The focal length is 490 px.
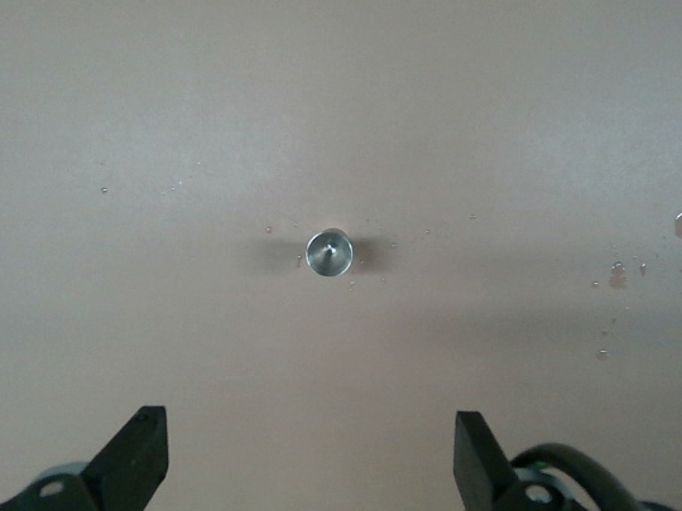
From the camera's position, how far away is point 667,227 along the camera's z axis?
0.608m

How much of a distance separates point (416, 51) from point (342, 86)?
0.098 m

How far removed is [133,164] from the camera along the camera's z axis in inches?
24.12

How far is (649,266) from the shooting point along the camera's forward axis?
614 mm

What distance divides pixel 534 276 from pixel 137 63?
0.563 metres

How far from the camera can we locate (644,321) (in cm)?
62.2

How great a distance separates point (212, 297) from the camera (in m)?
0.630

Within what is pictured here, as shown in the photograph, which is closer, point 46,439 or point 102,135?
point 102,135

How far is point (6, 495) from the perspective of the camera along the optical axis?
0.667 m

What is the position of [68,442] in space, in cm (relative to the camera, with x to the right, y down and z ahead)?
(-36.6, 25.2, 65.7)

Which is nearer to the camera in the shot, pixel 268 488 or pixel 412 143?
pixel 412 143

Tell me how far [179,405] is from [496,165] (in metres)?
0.512

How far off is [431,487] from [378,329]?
0.228 m

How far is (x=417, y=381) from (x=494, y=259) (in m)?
0.186

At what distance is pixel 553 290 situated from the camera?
2.035 feet

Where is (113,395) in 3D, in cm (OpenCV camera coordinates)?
(-30.2, 18.6, 64.8)

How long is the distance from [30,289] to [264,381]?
0.327 m

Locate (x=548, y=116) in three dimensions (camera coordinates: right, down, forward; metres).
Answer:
(0.255, -0.171, 0.595)

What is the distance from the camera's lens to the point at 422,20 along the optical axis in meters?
0.585

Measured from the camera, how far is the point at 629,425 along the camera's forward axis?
638 millimetres

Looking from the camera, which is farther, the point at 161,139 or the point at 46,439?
the point at 46,439
